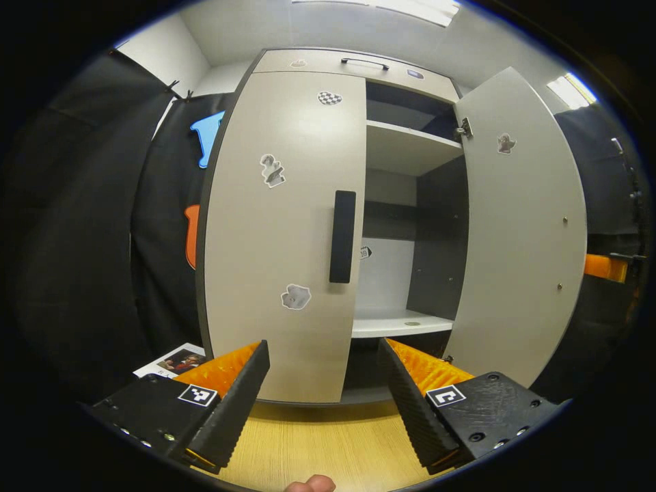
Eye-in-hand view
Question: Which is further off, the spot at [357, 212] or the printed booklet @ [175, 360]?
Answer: The printed booklet @ [175, 360]

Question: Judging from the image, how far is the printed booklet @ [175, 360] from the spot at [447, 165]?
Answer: Roughly 88.7 cm

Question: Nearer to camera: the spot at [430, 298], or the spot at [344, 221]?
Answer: The spot at [344, 221]

